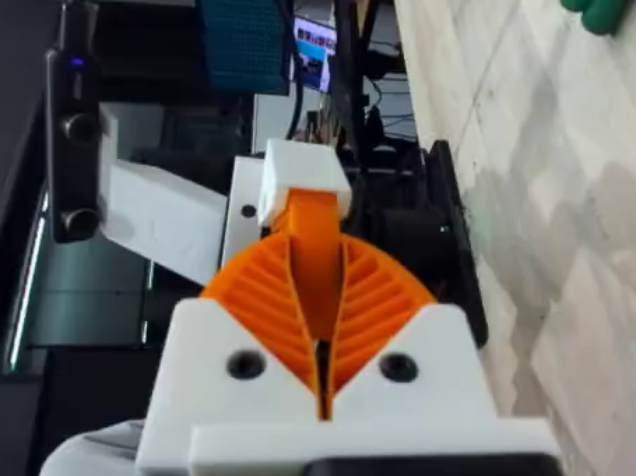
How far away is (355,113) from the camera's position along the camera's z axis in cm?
102.6

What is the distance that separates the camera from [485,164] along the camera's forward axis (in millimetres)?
413

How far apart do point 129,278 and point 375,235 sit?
328.0 centimetres

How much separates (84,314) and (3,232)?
1.389m

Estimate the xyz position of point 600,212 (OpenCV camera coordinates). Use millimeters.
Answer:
(148, -13, 271)

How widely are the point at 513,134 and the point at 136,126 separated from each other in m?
3.323

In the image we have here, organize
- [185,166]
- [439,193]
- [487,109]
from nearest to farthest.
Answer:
[185,166]
[487,109]
[439,193]

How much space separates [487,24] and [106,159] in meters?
0.319

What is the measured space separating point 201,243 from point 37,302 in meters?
3.433

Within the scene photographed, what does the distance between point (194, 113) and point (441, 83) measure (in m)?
3.107

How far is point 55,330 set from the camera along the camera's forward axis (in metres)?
3.194

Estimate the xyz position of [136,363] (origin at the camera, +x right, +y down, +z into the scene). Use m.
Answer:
(-0.515, 0.356, 1.443)

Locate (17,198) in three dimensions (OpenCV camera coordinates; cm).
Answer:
(-127.5, -16.7, 214.0)

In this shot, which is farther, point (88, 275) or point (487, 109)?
point (88, 275)

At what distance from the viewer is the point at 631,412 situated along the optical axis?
0.242 metres

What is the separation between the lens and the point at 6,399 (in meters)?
1.641

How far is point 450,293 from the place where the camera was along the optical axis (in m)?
0.438

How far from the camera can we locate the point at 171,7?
2.766 metres

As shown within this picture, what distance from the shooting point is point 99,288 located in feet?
10.988

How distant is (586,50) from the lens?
28.7 cm

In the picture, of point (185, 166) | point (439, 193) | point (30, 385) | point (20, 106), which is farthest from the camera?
point (20, 106)

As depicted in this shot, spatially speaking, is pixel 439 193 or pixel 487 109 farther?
pixel 439 193

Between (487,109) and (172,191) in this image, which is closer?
(172,191)
